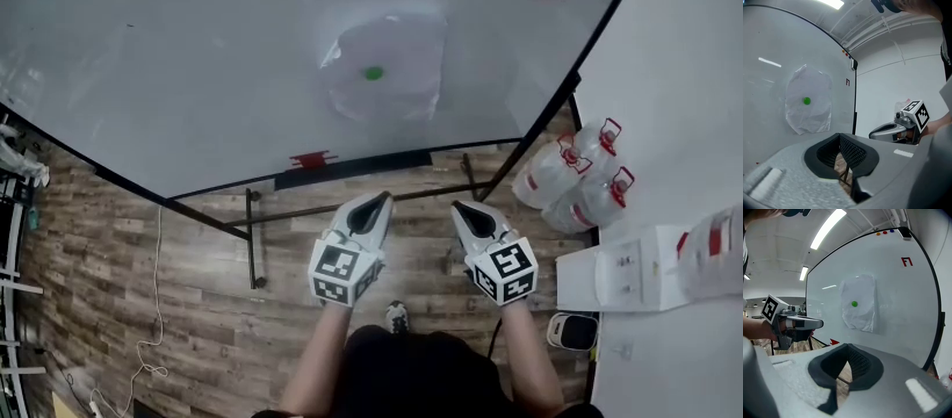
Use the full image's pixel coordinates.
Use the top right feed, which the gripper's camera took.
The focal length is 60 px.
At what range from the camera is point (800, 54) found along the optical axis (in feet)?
0.603

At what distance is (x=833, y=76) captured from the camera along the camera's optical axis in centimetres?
36.7

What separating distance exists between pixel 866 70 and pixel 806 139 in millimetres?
1852

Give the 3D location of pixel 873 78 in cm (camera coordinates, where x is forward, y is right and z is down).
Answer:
(141.0, 64.3, -62.7)

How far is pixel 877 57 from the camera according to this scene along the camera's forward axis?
1.362m

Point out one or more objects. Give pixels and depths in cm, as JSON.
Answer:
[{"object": "sheet", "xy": [808, 106], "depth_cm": 23.8}]

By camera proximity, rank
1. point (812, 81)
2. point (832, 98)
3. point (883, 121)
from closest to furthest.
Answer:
point (812, 81) → point (832, 98) → point (883, 121)

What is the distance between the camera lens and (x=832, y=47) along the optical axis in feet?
1.150

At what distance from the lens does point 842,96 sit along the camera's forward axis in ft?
1.451

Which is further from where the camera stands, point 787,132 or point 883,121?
point 883,121

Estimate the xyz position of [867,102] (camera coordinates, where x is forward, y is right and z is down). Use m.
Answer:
(1.438, 0.477, -0.033)

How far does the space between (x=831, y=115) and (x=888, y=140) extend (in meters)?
0.299

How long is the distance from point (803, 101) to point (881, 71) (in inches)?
64.82

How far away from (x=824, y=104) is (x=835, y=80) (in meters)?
0.183

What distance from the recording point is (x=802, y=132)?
0.685 feet

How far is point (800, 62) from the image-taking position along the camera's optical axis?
0.193 meters

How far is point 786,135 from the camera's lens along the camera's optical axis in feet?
0.514

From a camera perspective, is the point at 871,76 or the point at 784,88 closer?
the point at 784,88
